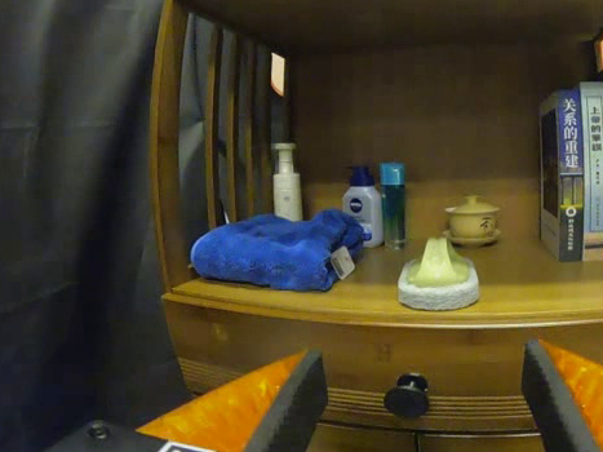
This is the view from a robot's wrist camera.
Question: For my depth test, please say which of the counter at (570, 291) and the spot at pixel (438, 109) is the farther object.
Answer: spot at pixel (438, 109)

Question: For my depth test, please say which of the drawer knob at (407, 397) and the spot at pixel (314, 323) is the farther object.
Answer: spot at pixel (314, 323)

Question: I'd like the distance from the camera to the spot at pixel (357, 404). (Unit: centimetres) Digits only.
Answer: 39.1

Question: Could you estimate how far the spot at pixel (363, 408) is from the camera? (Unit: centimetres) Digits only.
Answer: 38.9

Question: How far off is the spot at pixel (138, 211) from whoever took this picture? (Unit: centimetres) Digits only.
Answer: 118.7

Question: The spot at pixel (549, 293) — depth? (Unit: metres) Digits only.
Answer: 0.355

